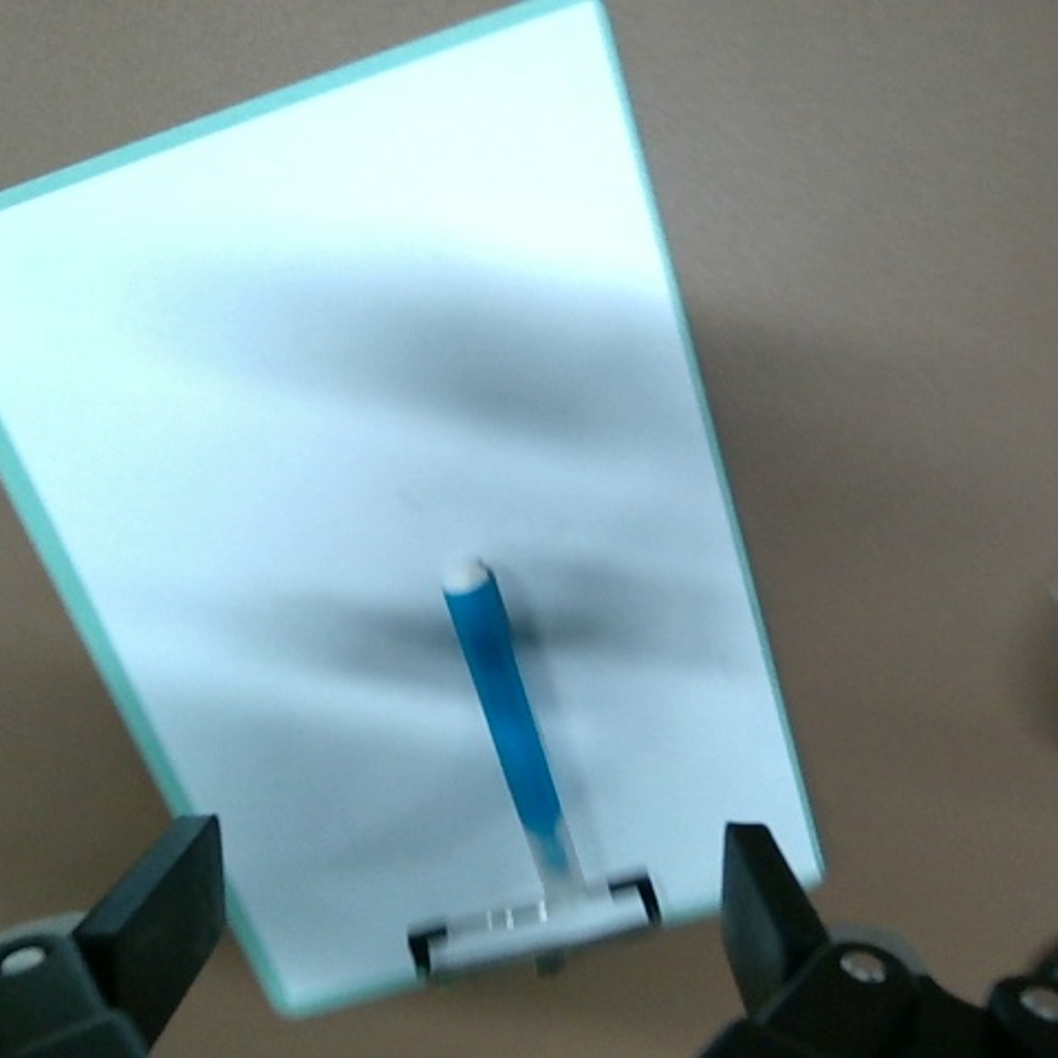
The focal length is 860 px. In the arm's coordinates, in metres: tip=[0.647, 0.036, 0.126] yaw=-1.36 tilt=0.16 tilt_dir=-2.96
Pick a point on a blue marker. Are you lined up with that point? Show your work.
Blue marker: at (474, 600)
Going straight down, the gripper lands at: (501, 615)
Gap right in the image ≈ -0.008 m
Gap up in the image ≈ 0.006 m
Image right, in the arm's axes = (cos(yaw), sin(yaw)) = (cos(-1.36), sin(-1.36)) = (0.209, -0.978)
Image up, in the arm's axes = (-sin(yaw), cos(yaw)) = (0.978, 0.209)
Move = gap right × image right + gap up × image up = -0.008 × (0.209, -0.978) + 0.006 × (0.978, 0.209) = (0.004, 0.009) m
Target = tip + move = (0.647, 0.036) + (0.004, 0.009) = (0.651, 0.045) m
Length of the move = √(0.004² + 0.009²) = 0.010 m
Lined up (within 0.02 m)? 0.010 < 0.02, so yes
